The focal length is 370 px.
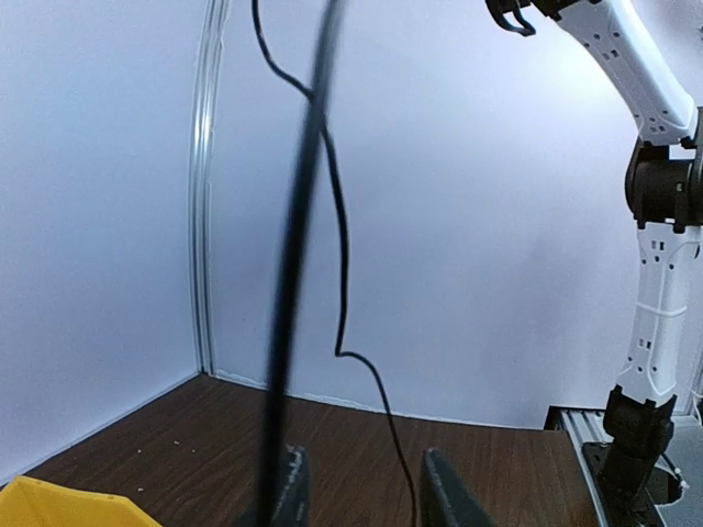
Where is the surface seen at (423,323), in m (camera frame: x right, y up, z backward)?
(0.106, -0.082, -0.621)

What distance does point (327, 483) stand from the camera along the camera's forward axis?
1.355ft

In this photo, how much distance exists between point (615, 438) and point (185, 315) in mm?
770

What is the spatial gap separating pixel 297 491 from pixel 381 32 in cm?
69.7

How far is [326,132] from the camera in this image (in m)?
0.623

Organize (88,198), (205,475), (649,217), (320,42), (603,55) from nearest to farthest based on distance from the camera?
(603,55)
(649,217)
(205,475)
(88,198)
(320,42)

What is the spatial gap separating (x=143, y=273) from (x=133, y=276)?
0.024 m

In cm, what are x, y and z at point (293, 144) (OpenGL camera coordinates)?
(-12.3, 24.0, -64.5)

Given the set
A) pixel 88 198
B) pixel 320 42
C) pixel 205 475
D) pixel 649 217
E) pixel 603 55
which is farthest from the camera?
pixel 320 42

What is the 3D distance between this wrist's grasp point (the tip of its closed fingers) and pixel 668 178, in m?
0.378

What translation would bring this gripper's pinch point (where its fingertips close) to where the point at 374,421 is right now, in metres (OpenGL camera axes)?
(0.020, -0.185, -0.478)

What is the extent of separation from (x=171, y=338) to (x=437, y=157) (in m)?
0.601

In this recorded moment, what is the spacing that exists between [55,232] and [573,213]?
79.6 cm

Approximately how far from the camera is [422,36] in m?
0.553

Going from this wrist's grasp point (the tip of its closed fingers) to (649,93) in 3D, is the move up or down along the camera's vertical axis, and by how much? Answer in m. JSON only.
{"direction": "up", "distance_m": 0.219}

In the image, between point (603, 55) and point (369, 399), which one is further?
point (369, 399)

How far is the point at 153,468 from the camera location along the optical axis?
393mm

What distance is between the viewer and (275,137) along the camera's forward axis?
653 millimetres

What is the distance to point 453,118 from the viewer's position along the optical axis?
1.842 ft

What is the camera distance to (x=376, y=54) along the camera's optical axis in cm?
57.9

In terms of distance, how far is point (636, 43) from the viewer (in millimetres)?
208

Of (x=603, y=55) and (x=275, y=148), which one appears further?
(x=275, y=148)

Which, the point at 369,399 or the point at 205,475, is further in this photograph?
the point at 369,399

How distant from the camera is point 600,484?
1.162 ft

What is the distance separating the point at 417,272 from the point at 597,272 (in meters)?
0.308

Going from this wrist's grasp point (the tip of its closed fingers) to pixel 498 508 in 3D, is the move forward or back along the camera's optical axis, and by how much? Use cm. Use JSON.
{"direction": "forward", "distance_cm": 26.4}

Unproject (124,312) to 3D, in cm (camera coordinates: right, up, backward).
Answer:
(-40.7, -6.4, -54.7)
